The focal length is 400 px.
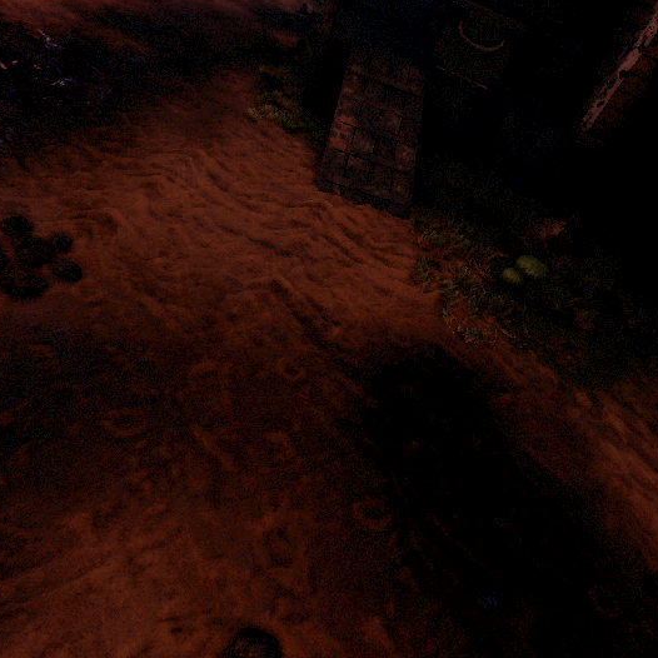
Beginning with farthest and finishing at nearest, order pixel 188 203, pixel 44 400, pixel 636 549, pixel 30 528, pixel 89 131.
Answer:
1. pixel 89 131
2. pixel 188 203
3. pixel 636 549
4. pixel 44 400
5. pixel 30 528

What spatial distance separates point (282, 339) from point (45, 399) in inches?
53.5

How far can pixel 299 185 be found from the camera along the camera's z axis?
4255 mm

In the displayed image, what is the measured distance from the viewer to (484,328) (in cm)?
354

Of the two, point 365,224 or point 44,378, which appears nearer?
point 44,378

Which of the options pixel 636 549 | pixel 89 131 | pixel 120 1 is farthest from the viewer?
pixel 120 1

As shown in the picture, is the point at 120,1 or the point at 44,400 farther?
the point at 120,1

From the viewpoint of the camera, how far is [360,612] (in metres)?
1.88

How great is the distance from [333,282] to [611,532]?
257 cm

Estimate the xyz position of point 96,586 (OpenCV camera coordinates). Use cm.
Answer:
(-94, 104, 169)

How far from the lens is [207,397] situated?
7.81 ft

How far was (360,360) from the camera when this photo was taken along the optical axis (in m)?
2.87

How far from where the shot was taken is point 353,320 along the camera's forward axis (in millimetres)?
3147

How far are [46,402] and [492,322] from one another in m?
3.36

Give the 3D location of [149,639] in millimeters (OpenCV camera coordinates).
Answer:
(-696, 1208, 1624)

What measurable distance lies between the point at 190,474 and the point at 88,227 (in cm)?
207

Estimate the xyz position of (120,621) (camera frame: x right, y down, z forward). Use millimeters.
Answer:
(-819, 1150, 1647)

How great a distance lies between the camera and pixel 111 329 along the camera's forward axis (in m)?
2.50

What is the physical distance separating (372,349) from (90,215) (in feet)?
7.78

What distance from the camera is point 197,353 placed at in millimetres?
2555

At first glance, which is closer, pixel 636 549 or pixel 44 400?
pixel 44 400

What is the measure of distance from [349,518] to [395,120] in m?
4.64

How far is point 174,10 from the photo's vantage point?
7.18 meters
